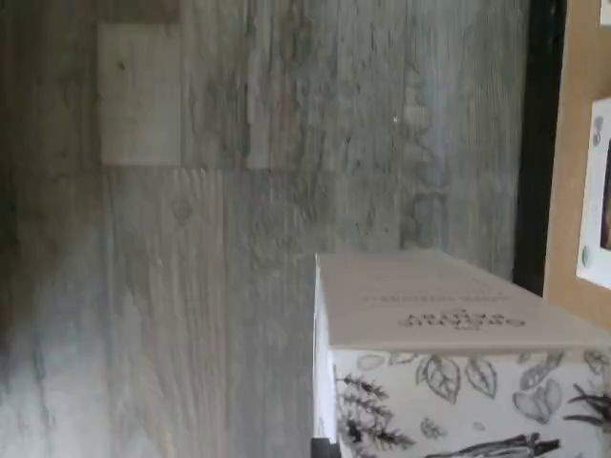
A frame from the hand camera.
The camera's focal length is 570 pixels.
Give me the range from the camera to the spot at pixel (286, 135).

Roughly 0.457 m

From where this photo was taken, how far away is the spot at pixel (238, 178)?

Roughly 0.460 m

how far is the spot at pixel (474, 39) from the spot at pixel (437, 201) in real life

Roughly 0.129 m

